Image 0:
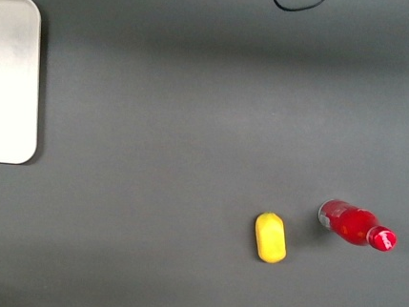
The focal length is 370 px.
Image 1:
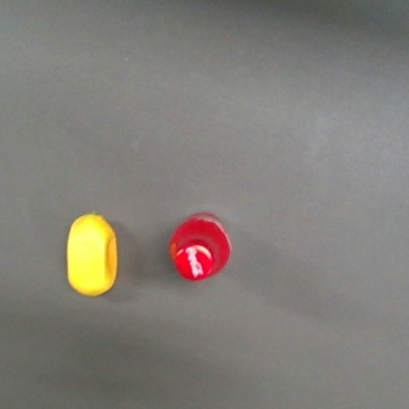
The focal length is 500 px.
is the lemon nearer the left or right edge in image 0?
right

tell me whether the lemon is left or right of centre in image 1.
left

